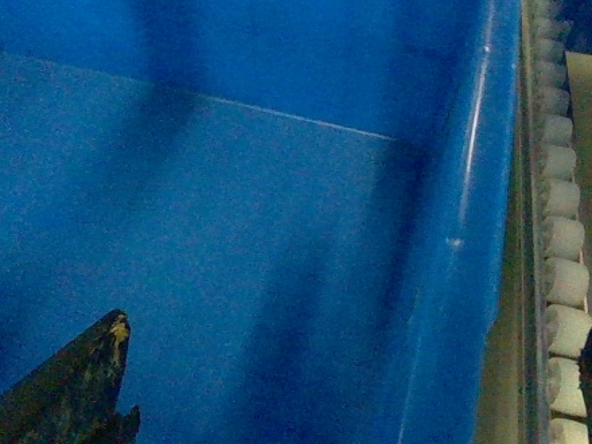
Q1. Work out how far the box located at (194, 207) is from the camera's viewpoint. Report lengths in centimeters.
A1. 34.2cm.

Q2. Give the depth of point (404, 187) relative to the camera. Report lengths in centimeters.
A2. 34.9cm.

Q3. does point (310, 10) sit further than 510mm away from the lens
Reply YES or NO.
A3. NO.

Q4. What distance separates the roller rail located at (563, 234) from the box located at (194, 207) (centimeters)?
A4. 24.5cm.

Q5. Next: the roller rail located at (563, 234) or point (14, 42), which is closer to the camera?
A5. The roller rail located at (563, 234).

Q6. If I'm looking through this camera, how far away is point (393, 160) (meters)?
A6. 0.358m.

